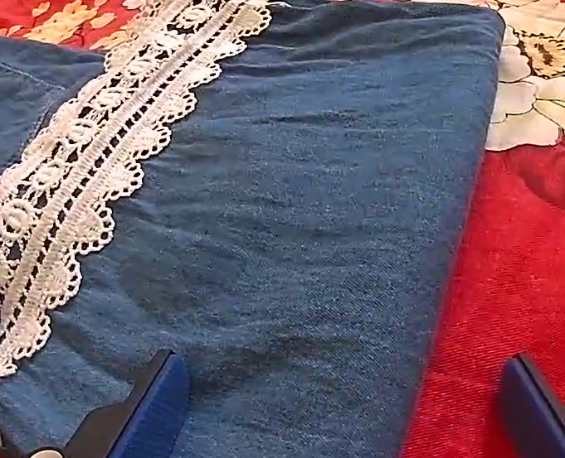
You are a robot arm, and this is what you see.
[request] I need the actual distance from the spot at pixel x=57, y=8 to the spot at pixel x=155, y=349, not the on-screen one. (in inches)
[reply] About 14.4 in
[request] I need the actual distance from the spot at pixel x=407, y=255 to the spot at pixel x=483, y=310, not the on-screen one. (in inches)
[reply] About 1.0 in
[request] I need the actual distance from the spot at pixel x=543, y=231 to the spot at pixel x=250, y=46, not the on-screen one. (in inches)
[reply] About 5.4 in
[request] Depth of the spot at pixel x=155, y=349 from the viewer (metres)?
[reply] About 0.126 m
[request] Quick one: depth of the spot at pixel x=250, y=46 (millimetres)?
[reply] About 206 mm
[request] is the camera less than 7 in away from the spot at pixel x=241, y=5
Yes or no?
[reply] No
